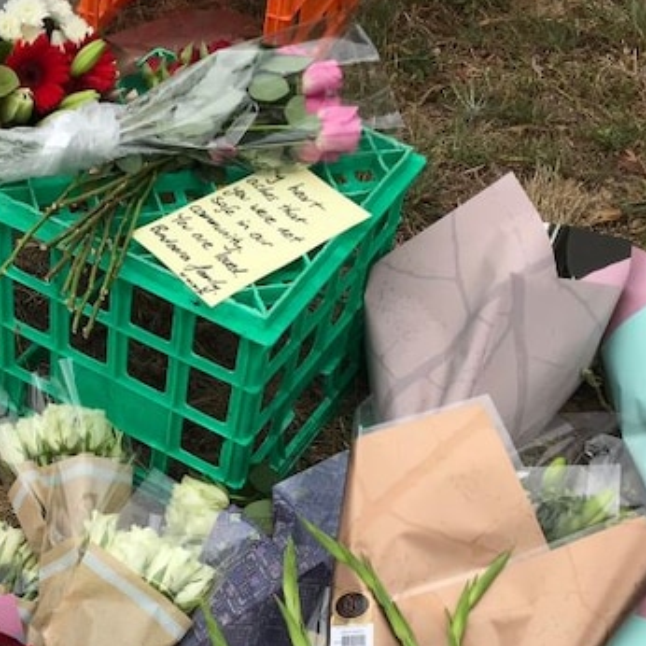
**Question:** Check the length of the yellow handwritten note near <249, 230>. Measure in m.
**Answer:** About 0.21 meters

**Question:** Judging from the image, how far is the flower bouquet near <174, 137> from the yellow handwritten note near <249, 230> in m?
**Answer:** About 0.13 meters

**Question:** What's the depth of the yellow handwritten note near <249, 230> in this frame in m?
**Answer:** About 1.66 meters

